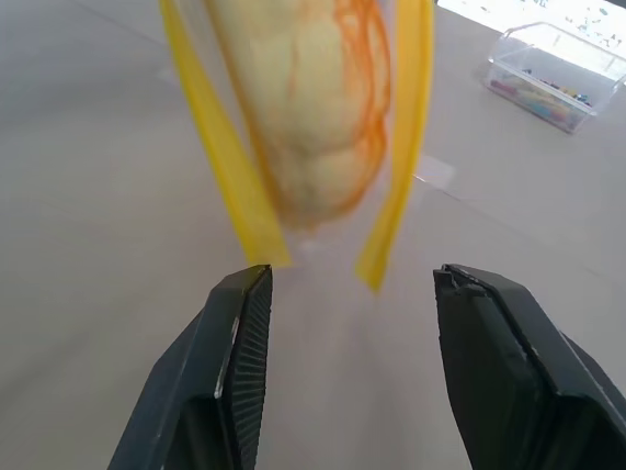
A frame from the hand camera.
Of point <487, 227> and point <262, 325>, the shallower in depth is point <262, 325>.
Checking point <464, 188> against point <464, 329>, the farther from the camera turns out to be point <464, 188>.
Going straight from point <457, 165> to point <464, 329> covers 21.7 centimeters.
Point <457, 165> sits 27.6 centimeters from the camera.
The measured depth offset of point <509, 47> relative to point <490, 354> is 32.2 centimeters.
